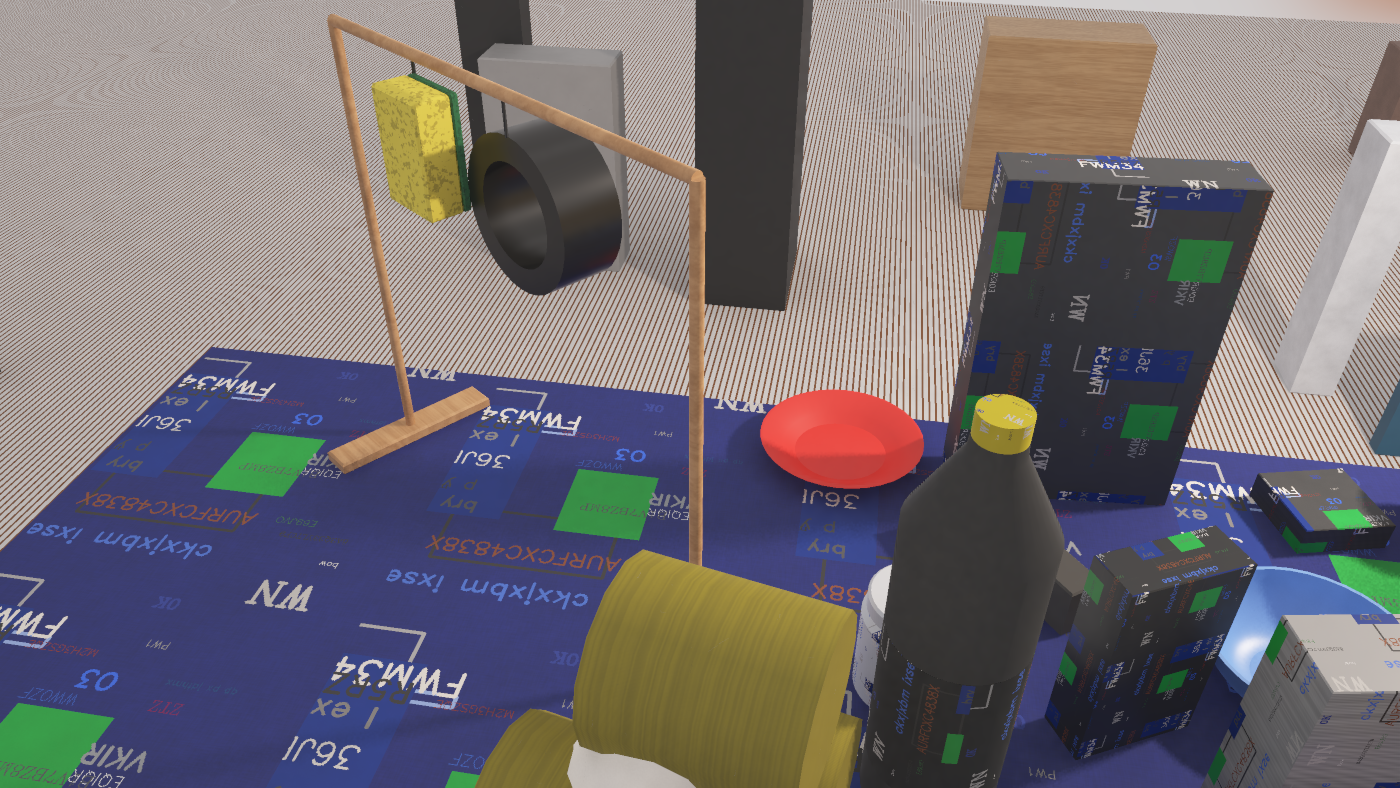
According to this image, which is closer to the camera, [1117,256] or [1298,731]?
[1298,731]

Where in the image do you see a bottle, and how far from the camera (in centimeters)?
(963, 610), 54.4 centimeters

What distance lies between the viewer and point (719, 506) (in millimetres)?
929

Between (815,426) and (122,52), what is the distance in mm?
4172

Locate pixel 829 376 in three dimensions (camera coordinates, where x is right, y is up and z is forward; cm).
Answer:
(28.4, 3.8, 227.8)

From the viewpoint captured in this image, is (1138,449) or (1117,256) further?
(1138,449)

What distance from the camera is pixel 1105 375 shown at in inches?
33.85

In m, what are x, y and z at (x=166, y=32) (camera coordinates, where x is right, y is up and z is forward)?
(-2.238, 1.517, 4.354)

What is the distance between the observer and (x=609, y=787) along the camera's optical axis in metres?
0.419

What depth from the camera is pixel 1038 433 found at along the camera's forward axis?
0.899 metres

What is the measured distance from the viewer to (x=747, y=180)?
7.631ft

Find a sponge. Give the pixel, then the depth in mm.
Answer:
[422,146], 697 mm

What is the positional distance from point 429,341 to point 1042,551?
2.026 meters

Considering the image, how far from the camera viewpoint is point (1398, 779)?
0.577 meters

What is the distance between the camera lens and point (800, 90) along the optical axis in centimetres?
226.2

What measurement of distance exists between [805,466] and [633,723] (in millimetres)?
585

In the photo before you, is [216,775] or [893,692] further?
[216,775]

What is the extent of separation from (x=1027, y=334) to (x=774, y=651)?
0.531m

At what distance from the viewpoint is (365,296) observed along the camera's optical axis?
255.3 centimetres
